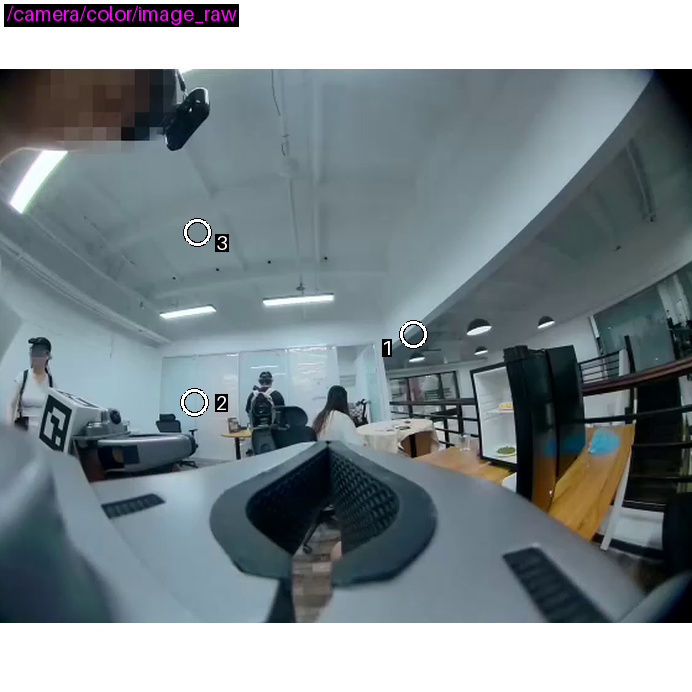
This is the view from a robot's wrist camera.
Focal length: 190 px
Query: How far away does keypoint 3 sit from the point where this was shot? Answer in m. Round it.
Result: 2.2 metres
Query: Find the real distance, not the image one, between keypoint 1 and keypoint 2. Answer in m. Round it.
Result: 4.6 metres
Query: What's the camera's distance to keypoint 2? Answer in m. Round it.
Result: 3.2 metres
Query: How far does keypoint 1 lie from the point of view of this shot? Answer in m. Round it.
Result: 3.1 metres
